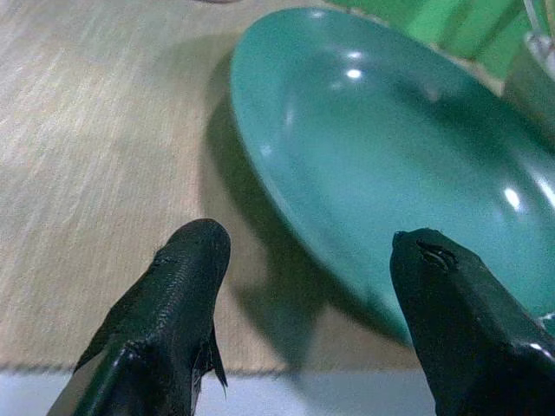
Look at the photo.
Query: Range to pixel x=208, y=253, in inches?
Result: About 3.2 in from the camera.
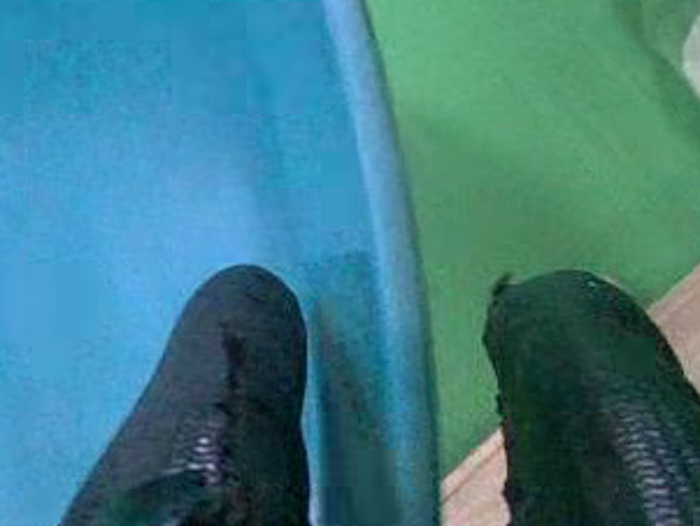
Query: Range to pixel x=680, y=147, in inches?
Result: About 15.6 in from the camera.
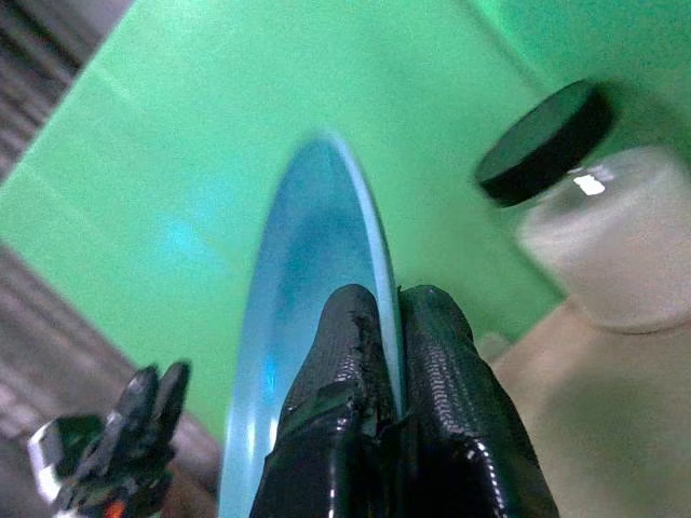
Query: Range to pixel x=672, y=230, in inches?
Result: About 11.1 in from the camera.
